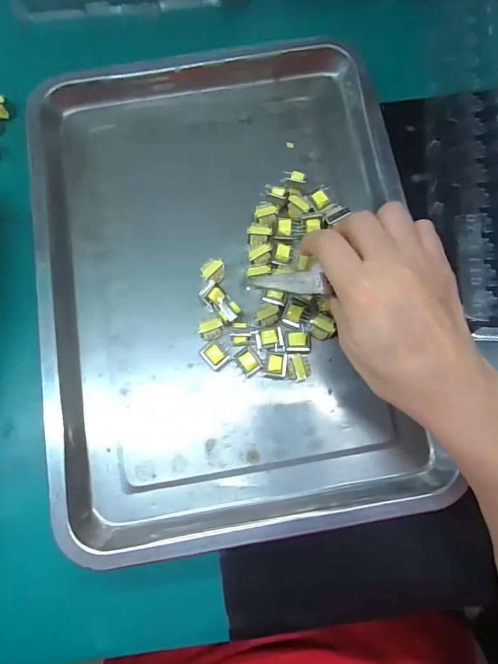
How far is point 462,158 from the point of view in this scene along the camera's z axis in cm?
32.1

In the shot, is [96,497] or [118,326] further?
[118,326]

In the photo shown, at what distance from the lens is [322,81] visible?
0.346 m

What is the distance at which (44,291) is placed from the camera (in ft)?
0.952

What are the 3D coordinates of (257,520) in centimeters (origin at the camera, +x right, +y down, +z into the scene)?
(0.6, 13.4, 27.6)

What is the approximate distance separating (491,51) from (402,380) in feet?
1.076

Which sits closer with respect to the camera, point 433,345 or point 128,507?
point 433,345

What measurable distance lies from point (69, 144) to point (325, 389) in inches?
11.51

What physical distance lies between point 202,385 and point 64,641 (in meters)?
0.196

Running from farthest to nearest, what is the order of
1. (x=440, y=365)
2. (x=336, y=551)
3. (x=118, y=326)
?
(x=336, y=551), (x=118, y=326), (x=440, y=365)

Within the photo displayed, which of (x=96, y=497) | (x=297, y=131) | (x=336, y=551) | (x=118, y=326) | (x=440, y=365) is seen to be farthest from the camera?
(x=336, y=551)

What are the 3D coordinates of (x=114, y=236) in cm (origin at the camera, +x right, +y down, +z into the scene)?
(-11.2, -8.0, 32.4)

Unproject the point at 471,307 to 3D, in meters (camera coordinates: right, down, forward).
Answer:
(0.164, -0.018, 0.285)

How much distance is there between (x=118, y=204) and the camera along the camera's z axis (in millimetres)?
329

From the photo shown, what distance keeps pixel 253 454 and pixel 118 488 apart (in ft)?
0.331

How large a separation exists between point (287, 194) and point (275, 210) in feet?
0.055

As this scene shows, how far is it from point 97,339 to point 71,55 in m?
0.302

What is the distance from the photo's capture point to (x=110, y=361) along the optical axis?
0.981 ft

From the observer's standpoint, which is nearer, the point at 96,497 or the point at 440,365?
the point at 440,365

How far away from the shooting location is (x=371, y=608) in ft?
1.230

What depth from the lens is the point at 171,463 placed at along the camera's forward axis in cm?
28.5

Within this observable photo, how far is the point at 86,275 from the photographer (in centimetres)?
31.1

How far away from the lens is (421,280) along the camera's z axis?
220 millimetres
